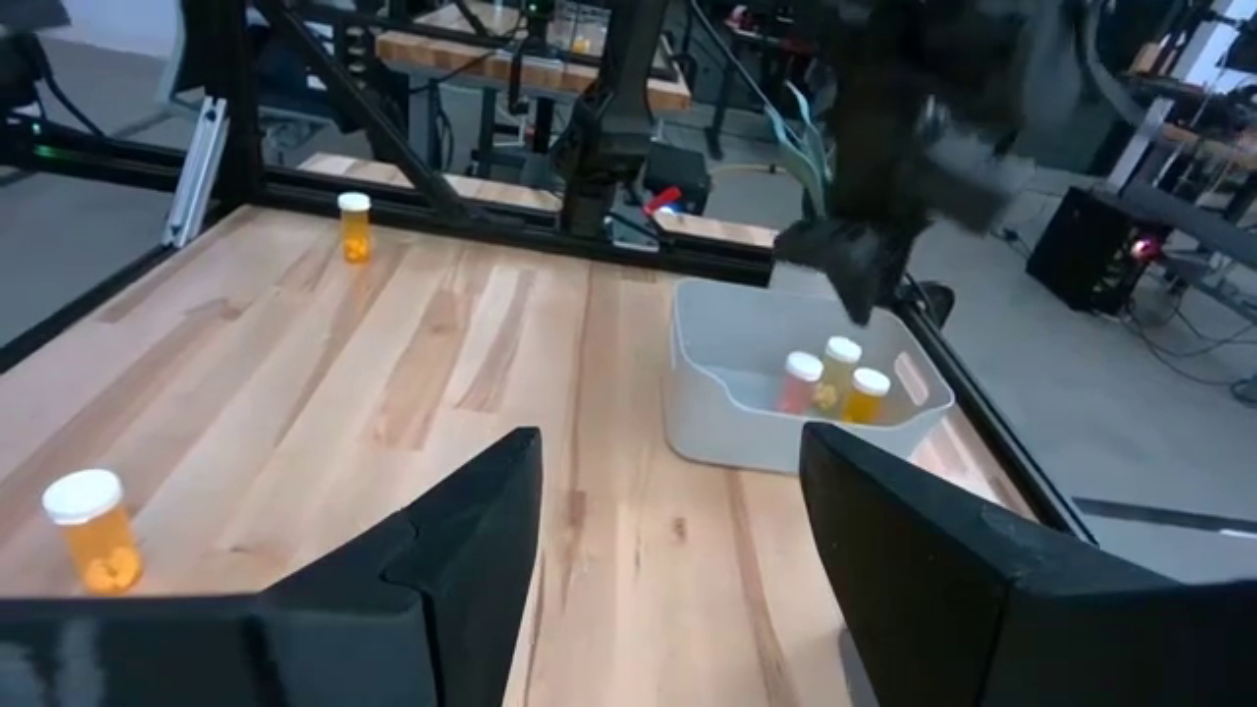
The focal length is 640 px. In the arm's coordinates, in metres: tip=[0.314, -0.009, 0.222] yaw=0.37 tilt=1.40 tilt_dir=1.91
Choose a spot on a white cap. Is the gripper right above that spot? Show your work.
White cap: at (85, 493)
Going straight down, the gripper lands: below the image
Error right in the image ≈ -0.219 m
Error up in the image ≈ 0.120 m
Image right, in the arm's axes = (cos(yaw), sin(yaw)) = (cos(0.37), sin(0.37)) = (0.932, 0.362)
Image up, in the arm's axes = (-sin(yaw), cos(yaw)) = (-0.362, 0.932)
Move = error right × image right + error up × image up = -0.219 × (0.932, 0.362) + 0.120 × (-0.362, 0.932) = (-0.248, 0.033) m
New position = tip + move = (0.314, -0.009) + (-0.248, 0.033) = (0.066, 0.024) m
Length of the move = √((-0.248)² + 0.033²) = 0.250 m
Lined up (within 0.02 m)? 0.250 ≥ 0.02, so no
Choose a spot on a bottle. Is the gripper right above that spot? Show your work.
Bottle: at (806, 366)
Going straight down, the gripper lands: below the image
Error right in the image ≈ 0.153 m
Error up in the image ≈ 0.314 m
Image right, in the arm's axes = (cos(yaw), sin(yaw)) = (cos(0.37), sin(0.37)) = (0.932, 0.362)
Image up, in the arm's axes = (-sin(yaw), cos(yaw)) = (-0.362, 0.932)
Move = error right × image right + error up × image up = 0.153 × (0.932, 0.362) + 0.314 × (-0.362, 0.932) = (0.029, 0.348) m
New position = tip + move = (0.314, -0.009) + (0.029, 0.348) = (0.343, 0.339) m
Length of the move = √(0.029² + 0.348²) = 0.349 m
Lined up (within 0.02 m)? 0.349 ≥ 0.02, so no
